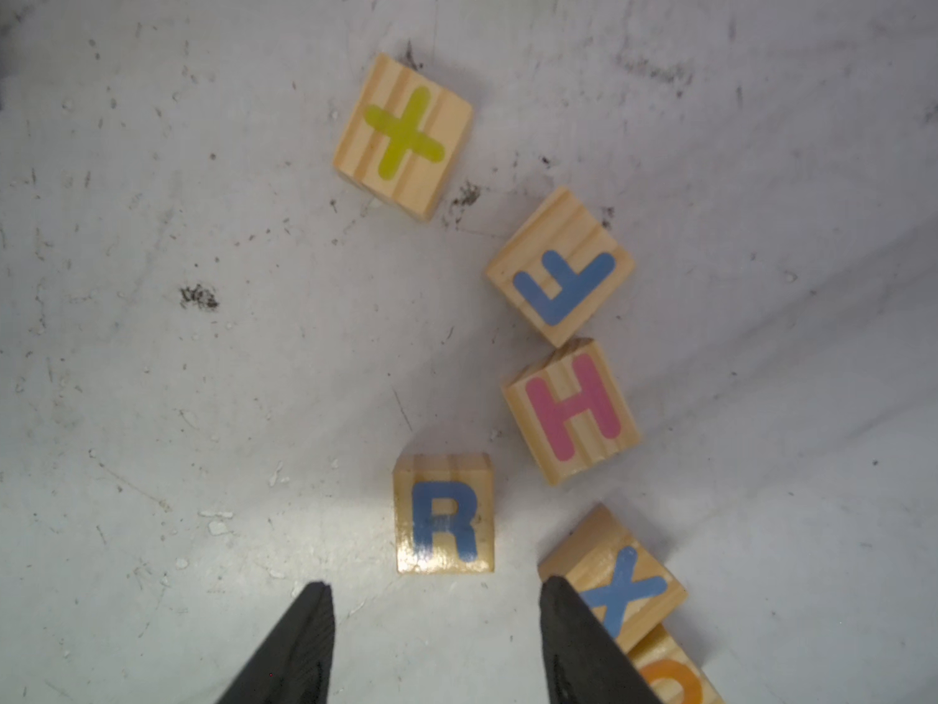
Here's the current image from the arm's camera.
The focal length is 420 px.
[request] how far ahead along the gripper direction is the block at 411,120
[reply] The block at 411,120: 64mm.
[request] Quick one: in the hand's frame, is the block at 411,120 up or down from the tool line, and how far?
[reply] You'd move 92mm up.
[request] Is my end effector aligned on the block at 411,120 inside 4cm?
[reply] No
